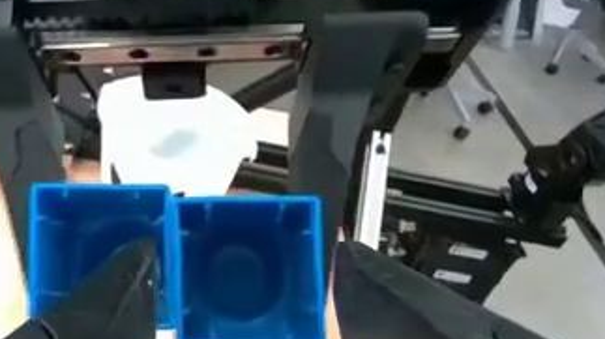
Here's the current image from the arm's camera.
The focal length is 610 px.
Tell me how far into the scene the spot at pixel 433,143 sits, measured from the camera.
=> Approx. 287.6 cm.
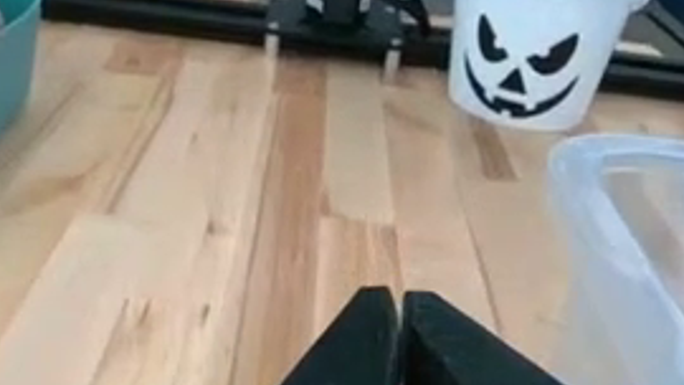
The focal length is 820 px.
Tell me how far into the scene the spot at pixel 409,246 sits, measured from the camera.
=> Approx. 45.9 cm.
